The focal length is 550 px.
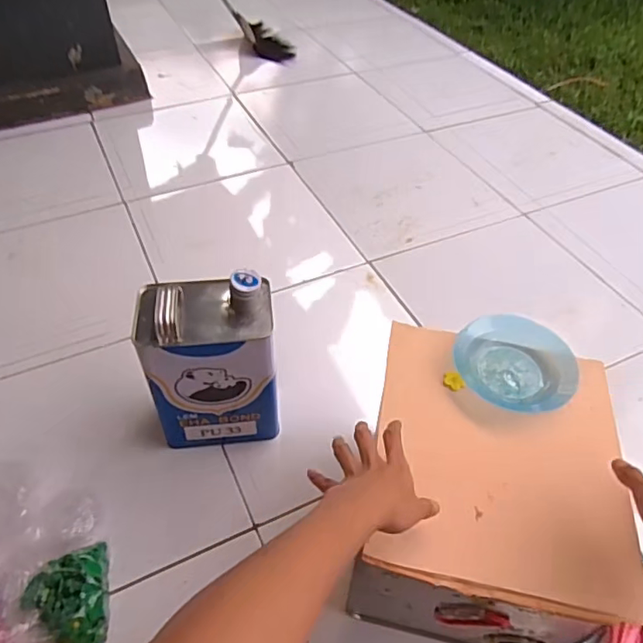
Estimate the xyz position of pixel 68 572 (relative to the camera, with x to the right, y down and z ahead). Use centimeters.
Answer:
(-29.8, 29.4, 64.9)

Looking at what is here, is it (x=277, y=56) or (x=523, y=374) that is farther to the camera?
(x=277, y=56)

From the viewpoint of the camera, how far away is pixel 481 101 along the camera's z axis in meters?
1.461

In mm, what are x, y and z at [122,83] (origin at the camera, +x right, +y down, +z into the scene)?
(-517, -620, 1397)

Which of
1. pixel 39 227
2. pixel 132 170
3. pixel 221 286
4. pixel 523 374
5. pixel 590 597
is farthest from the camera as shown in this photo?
pixel 132 170

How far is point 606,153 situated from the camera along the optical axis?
1.337 m

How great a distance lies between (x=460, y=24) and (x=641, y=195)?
149.3cm

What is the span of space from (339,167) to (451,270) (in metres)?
0.383

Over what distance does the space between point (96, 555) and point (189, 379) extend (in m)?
0.235

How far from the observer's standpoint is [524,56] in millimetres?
2131

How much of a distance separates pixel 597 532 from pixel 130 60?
4.908 feet

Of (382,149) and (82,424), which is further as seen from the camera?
(382,149)

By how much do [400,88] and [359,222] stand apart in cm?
57.4

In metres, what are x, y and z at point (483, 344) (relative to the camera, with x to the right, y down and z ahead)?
(0.183, 0.025, 0.623)

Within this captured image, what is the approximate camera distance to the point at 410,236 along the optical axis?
3.715 feet

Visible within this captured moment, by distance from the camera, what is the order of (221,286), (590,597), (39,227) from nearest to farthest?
(590,597), (221,286), (39,227)

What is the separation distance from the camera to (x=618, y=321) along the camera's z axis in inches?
39.75

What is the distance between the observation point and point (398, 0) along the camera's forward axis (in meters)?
2.458

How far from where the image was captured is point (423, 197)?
1202 millimetres

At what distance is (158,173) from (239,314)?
3.696ft

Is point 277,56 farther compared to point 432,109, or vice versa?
point 277,56

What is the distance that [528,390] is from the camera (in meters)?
0.595

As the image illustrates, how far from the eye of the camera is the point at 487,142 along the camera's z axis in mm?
1366
